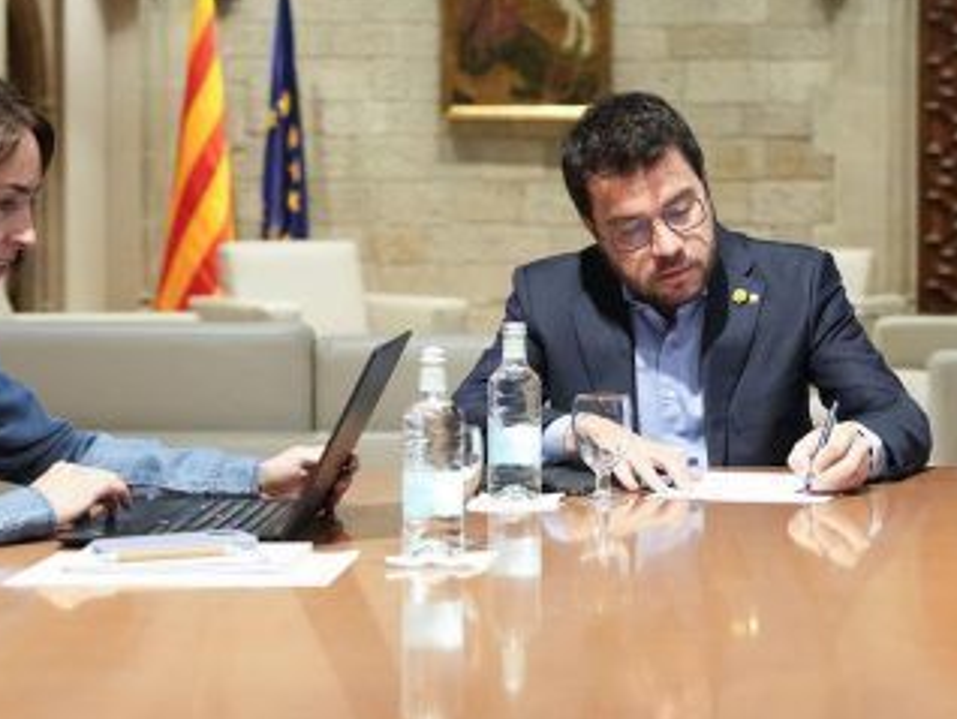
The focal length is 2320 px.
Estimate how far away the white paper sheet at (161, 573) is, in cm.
256.8
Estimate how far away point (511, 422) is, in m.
3.186
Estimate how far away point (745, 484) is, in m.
3.293
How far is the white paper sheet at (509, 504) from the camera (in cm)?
313.1
